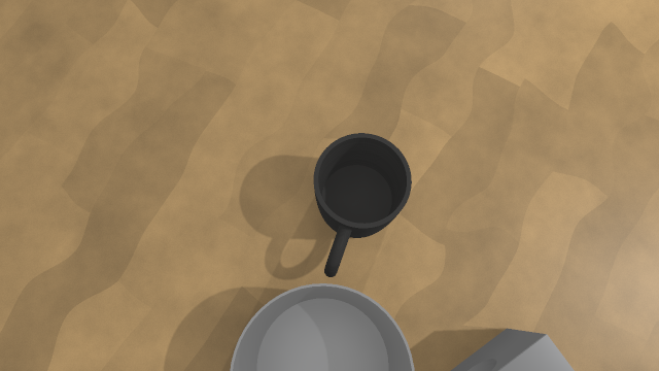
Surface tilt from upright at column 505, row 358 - 1 degree
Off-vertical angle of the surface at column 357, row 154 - 2 degrees
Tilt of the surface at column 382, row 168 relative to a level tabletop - 86 degrees
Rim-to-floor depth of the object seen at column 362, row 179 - 67 mm
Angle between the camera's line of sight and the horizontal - 76 degrees
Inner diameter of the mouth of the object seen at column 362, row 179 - 65 mm
